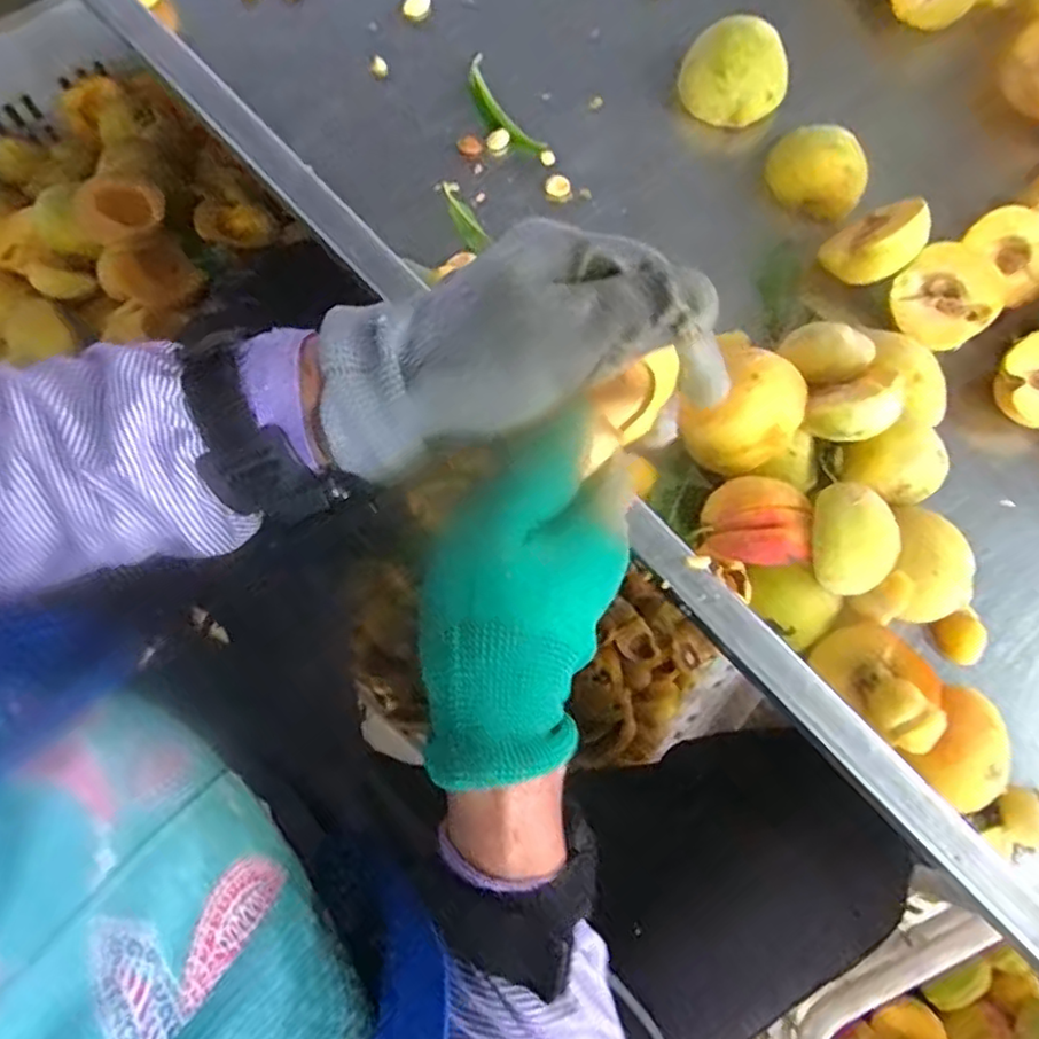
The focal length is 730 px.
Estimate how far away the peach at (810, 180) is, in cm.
46.5
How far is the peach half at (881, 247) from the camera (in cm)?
44.2
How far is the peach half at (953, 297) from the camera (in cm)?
43.6
